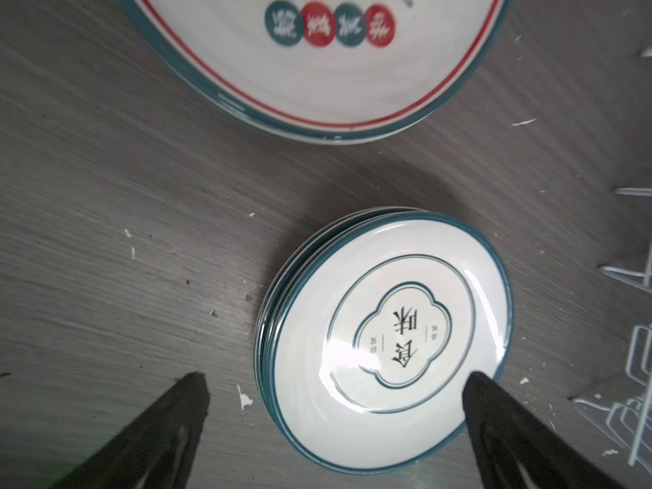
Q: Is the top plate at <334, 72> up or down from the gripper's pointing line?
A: Up
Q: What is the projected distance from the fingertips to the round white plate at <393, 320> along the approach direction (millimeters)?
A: 72 millimeters
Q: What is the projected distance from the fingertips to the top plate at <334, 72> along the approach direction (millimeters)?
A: 89 millimeters
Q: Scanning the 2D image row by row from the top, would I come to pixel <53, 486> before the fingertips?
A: No
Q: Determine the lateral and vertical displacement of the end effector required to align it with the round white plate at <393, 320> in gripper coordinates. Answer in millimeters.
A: Right by 42 millimeters, down by 37 millimeters
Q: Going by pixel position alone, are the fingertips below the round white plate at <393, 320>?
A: Yes
